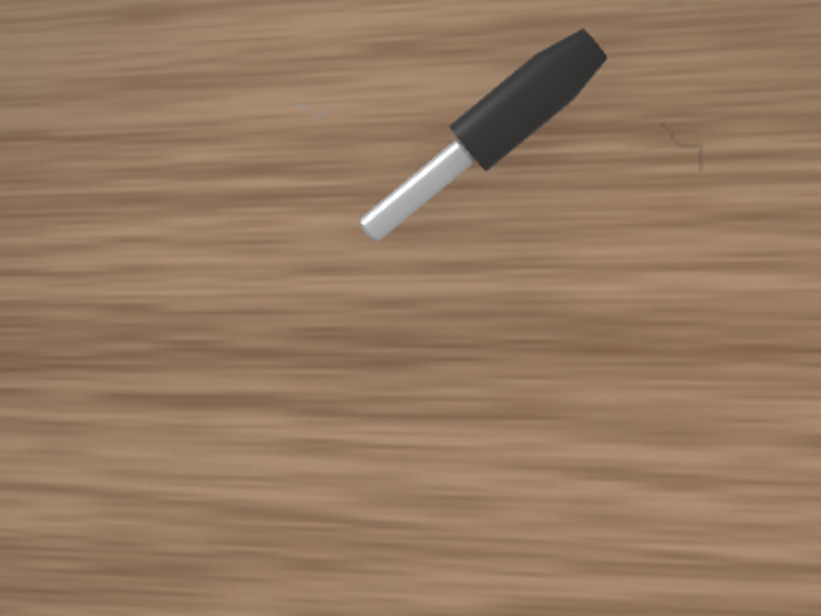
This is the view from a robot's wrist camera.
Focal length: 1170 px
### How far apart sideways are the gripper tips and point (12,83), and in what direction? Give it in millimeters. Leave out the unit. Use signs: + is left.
79

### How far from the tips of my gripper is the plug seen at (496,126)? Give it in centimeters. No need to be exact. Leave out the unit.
6

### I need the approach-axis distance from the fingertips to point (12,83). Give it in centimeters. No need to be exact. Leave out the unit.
7

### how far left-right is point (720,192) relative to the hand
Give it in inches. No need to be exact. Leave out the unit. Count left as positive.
-1

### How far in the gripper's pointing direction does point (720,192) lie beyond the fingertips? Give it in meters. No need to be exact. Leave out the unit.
0.05

